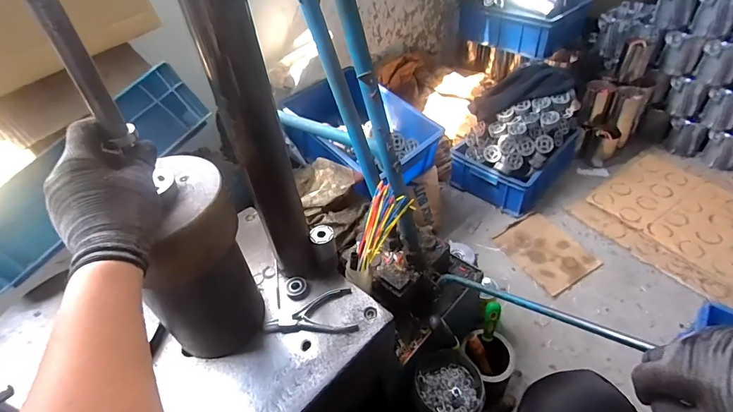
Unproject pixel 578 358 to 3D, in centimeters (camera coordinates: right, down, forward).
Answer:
(50.8, 36.4, 95.5)

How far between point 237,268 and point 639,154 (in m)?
1.557

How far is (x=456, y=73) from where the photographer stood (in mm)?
1599

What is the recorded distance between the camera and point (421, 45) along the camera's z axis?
166.7 cm

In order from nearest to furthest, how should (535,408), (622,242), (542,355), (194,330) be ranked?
(535,408)
(194,330)
(542,355)
(622,242)

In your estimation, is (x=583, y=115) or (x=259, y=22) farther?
(x=583, y=115)

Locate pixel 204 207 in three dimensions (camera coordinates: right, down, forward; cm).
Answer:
(-17.1, 0.1, 42.0)

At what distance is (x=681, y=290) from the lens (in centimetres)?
106.1

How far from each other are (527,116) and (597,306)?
0.574 meters

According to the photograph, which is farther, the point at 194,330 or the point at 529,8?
the point at 529,8

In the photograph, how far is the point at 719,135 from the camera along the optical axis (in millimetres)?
1361

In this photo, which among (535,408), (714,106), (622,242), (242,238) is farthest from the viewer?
(714,106)

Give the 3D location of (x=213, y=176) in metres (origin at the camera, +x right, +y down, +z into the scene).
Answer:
(-0.176, -0.034, 0.457)

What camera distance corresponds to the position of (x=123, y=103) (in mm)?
646

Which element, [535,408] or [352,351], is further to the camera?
[352,351]

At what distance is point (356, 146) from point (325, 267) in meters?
0.204

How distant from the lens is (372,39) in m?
1.393

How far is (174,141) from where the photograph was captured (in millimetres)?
705

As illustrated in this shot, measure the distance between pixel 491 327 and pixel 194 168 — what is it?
2.181 feet

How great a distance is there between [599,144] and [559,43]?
472 millimetres

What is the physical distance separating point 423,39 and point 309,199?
1.119 meters

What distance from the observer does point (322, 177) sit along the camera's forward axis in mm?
936

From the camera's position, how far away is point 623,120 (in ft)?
4.614
